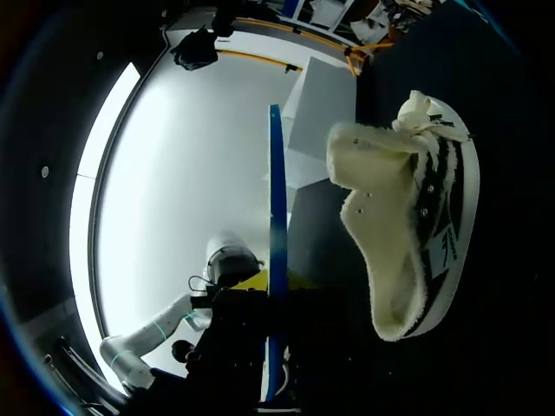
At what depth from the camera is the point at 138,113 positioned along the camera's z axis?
1.30 metres

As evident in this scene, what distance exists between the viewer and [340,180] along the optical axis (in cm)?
15.6

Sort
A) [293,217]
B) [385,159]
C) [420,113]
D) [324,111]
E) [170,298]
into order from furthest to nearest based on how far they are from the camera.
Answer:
[170,298] > [293,217] > [324,111] > [385,159] > [420,113]

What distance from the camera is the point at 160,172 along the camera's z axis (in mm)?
1380

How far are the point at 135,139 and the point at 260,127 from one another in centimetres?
127.1

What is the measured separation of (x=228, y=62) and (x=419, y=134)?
7.190 feet

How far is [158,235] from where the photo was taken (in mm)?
1359

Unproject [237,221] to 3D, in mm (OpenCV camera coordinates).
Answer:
(-351, 128, 1521)

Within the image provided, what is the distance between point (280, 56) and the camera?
1.62 meters

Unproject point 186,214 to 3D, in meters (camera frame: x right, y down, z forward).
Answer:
(-0.792, 0.070, 1.428)

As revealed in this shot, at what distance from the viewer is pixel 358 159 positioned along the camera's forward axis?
0.486ft

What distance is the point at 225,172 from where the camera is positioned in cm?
150.7

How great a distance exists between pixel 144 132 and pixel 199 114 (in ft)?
1.98

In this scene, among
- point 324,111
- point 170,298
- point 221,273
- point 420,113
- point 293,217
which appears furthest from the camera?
point 170,298

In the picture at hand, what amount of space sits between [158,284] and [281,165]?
5.989 ft

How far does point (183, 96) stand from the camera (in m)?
1.42

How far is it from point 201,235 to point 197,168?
22.66 inches

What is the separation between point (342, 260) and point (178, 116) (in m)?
1.82

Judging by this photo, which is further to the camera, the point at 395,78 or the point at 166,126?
the point at 166,126

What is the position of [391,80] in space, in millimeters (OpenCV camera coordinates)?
(215, -241, 237)

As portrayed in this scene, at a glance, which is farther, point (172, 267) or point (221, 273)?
point (172, 267)

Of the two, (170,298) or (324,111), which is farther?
(170,298)

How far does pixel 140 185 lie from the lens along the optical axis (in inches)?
52.31
